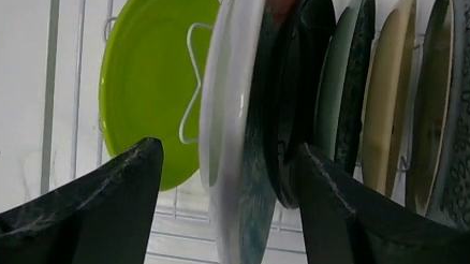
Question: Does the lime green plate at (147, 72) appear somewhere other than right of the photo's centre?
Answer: yes

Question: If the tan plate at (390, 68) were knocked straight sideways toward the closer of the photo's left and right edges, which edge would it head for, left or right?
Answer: right

